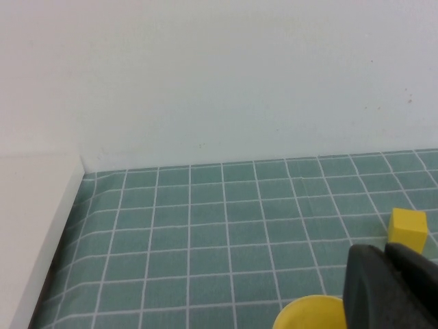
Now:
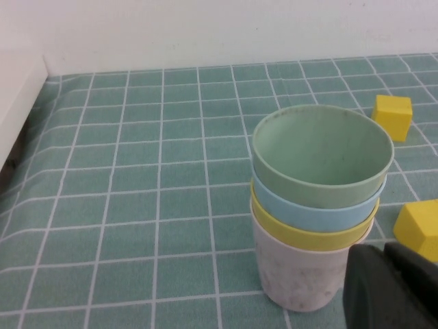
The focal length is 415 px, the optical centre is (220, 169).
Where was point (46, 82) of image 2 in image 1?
[83, 180]
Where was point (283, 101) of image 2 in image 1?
[303, 203]
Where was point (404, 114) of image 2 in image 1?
[420, 231]
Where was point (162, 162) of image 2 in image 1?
[190, 275]
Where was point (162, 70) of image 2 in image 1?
[189, 166]
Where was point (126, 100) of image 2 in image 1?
[156, 201]
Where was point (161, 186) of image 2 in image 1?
[190, 303]
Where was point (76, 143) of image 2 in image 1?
[111, 251]
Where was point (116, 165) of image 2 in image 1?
[148, 277]
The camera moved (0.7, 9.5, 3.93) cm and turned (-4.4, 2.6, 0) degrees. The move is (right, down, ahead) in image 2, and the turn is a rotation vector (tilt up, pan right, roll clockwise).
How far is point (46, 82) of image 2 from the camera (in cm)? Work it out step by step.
Same point in image 1: (83, 180)
Lens distortion: small
Corrected for the turn = (83, 180) rotated by (4.4, -2.6, 0) degrees = (62, 148)
Parallax in y = 148 − 82 = 66 px
Pixels from centre = 148 − 169 = -21 px
Depth = (focal length × move down − pixels from centre × move ahead) / parallax = (415 × 9.5 − (-21) × 3.93) / 66 = (3942.5 − (-82.53)) / 66 = 4025.03 / 66 = 61.0 cm
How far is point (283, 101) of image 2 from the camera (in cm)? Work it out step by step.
Same point in image 1: (303, 203)
Lens distortion: small
Corrected for the turn = (303, 203) rotated by (4.4, -2.6, 0) degrees = (283, 171)
Parallax in y = 171 − 101 = 70 px
Pixels from centre = 171 − 169 = 2 px
Depth = (focal length × move down − pixels from centre × move ahead) / parallax = (415 × 9.5 − 2 × 3.93) / 70 = (3942.5 − 7.86) / 70 = 3934.64 / 70 = 56.2 cm
